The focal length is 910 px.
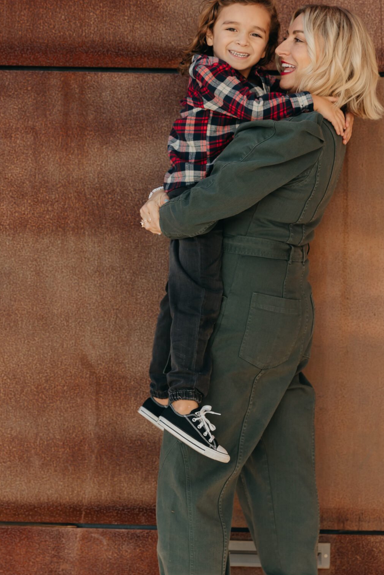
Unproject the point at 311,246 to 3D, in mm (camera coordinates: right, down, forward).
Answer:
(440, -152, 3324)

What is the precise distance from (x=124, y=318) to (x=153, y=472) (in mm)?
575

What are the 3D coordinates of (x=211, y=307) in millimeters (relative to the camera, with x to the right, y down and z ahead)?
(59, 58, 2756)

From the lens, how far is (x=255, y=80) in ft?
9.60

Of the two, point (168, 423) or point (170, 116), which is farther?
point (170, 116)

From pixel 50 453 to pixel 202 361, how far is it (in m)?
1.00

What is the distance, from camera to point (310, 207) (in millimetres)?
2803

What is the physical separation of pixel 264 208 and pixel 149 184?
0.72 m

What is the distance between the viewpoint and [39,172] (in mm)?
3420

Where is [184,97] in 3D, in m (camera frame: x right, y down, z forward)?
(-0.03, -0.70, 3.34)

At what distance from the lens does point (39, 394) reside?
346 centimetres

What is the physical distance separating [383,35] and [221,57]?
2.40 ft

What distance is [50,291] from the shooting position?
3.44 m

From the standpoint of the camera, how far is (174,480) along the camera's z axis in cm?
282

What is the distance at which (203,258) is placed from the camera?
276cm

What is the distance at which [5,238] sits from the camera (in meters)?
3.45

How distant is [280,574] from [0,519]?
1.11 metres

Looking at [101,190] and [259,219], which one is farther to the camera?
[101,190]

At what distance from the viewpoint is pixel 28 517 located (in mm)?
3488

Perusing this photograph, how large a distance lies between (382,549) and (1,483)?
1.42m
